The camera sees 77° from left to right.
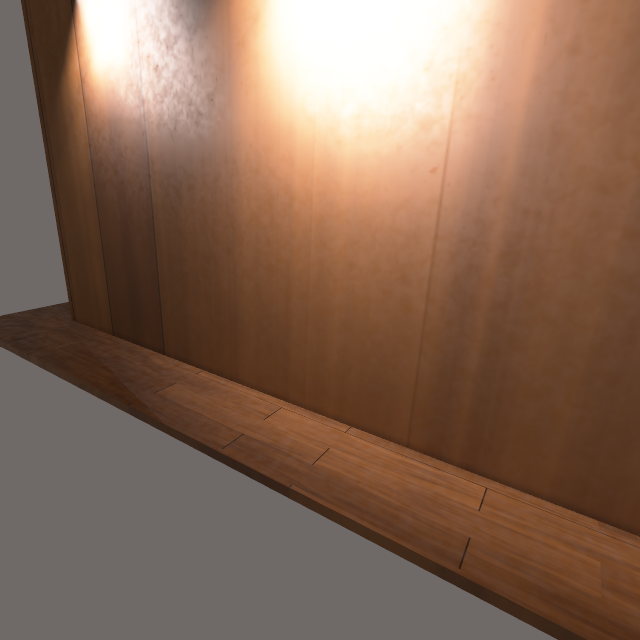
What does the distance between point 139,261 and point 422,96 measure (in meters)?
1.883

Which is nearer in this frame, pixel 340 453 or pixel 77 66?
pixel 340 453

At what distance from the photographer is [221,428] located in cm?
186.7

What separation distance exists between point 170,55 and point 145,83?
23.3 centimetres

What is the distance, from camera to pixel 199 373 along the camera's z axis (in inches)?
93.83

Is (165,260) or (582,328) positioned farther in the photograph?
(165,260)

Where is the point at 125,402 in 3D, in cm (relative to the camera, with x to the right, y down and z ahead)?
(-98.5, 41.8, 204.2)

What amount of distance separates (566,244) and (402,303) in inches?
23.45

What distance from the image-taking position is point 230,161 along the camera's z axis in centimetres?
192.2

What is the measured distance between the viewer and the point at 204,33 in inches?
71.68

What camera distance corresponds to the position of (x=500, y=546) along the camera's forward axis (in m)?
1.314

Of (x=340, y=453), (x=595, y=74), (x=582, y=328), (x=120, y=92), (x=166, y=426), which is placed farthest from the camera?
(x=120, y=92)

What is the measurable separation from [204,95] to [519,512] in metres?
2.214

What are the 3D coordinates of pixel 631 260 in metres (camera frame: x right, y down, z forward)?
(0.931, -0.178, 1.205)

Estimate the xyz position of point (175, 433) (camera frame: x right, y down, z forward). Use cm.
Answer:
(-66.3, 52.1, 185.0)

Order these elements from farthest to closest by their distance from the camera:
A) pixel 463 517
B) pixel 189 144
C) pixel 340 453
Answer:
pixel 189 144 > pixel 340 453 > pixel 463 517

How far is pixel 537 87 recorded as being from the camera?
1.223 m

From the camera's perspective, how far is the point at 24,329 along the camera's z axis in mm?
2915

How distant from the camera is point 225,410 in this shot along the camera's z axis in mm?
2014

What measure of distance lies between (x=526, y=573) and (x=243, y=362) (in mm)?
1543

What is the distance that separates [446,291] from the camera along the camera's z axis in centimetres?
152.5

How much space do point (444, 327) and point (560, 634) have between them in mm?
962
